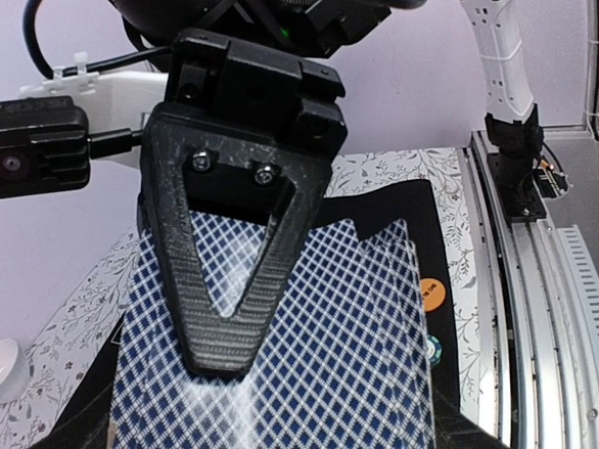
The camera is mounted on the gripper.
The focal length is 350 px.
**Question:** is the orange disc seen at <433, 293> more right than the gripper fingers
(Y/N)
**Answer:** Y.

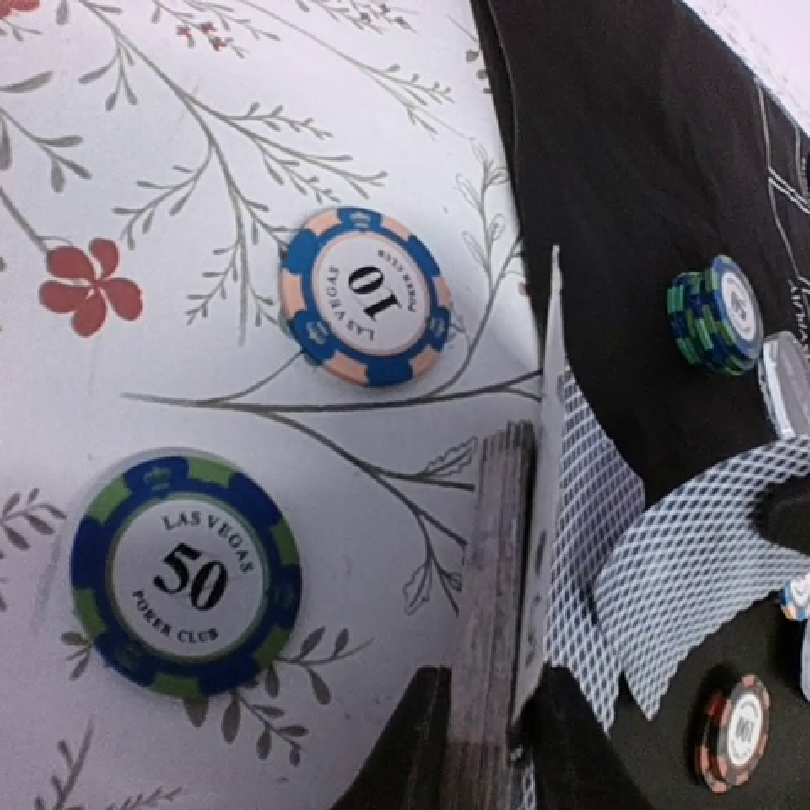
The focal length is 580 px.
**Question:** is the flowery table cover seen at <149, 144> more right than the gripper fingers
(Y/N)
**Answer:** N.

